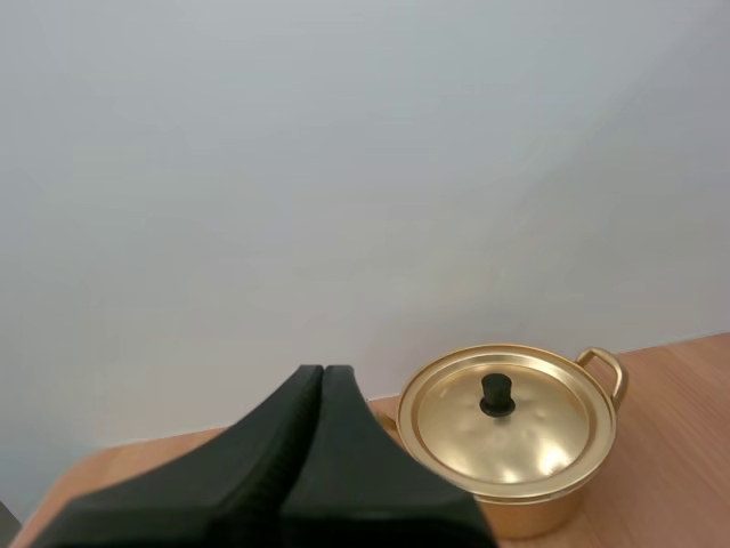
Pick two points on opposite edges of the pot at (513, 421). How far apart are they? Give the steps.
Real span ≈ 15.2 cm
Opposite edges: (401, 436), (612, 445)
Apparent span = √((612 - 401)² + (445 - 436)²) = 211 px
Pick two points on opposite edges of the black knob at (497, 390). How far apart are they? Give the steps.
Real span ≈ 3.3 cm
Opposite edges: (497, 373), (497, 416)
Apparent span = 416 - 373 = 43 px
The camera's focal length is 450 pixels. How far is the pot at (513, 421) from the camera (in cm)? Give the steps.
Distance from the camera = focal length × real span / apparent span = 450 × 15.2 / 211 = 32.4 cm
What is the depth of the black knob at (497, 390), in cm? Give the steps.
Distance from the camera = focal length × real span / apparent span = 450 × 3.3 / 43 = 34.5 cm
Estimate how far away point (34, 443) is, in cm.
49.6
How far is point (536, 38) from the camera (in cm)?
35.1
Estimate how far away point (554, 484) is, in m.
0.293
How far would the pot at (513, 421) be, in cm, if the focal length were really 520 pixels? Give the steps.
Distance from the camera = focal length × real span / apparent span = 520 × 15.2 / 211 = 37.5 cm
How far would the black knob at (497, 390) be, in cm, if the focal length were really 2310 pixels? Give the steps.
Distance from the camera = focal length × real span / apparent span = 2310 × 3.3 / 43 = 177.3 cm
